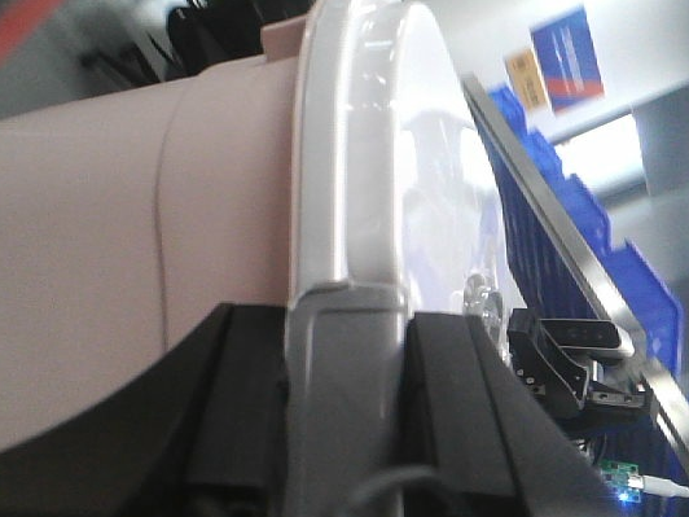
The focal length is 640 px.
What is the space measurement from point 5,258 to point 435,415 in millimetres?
105

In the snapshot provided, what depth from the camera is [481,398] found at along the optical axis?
0.087m

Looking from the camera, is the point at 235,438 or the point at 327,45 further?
the point at 327,45

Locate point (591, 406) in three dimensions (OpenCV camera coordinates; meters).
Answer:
(0.150, 0.089, 0.400)

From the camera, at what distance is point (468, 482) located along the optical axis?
0.238 feet

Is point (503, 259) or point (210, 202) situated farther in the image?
point (503, 259)

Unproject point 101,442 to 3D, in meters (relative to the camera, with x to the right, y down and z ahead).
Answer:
(-0.026, 0.020, 0.070)

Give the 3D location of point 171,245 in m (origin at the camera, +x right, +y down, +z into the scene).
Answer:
(-0.035, -0.003, 0.127)

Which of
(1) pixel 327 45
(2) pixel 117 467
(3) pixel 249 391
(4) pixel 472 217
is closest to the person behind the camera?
(2) pixel 117 467

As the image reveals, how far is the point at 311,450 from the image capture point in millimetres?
94

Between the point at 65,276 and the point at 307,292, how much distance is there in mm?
66

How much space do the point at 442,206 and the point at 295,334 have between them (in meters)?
0.065

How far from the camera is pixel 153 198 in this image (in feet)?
0.424

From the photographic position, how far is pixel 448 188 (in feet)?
0.510

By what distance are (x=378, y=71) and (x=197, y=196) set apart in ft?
0.141

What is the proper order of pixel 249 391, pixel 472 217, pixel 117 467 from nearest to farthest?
pixel 117 467 → pixel 249 391 → pixel 472 217

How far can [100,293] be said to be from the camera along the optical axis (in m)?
0.134

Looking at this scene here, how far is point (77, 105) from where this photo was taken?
16.3 cm

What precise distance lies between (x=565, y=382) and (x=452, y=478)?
0.345 meters

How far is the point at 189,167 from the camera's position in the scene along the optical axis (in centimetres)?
12.8

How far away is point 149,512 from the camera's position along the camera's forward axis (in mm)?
64

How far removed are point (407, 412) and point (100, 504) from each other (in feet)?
0.159

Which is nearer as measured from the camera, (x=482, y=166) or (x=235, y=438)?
(x=235, y=438)
